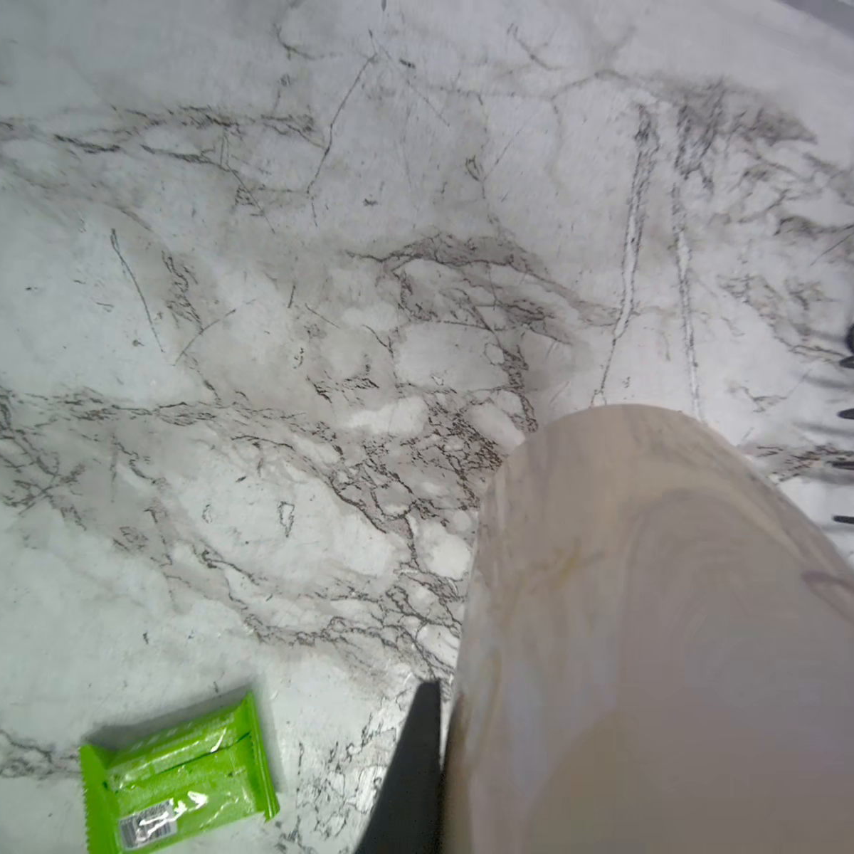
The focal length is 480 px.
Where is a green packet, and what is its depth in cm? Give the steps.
Pixel: (171, 787)
Edge pixels: (85, 802), (265, 754)
Span in pixels = sqrt((265 - 85)^2 + (802 - 754)^2) = 186 px
Real span ≈ 8.3 cm
Depth = focal length * real span / span in pixels = 480 * 8.3 / 186 = 21.4 cm
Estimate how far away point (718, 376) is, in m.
0.265
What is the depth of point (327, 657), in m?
0.238
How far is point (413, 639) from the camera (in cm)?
24.3
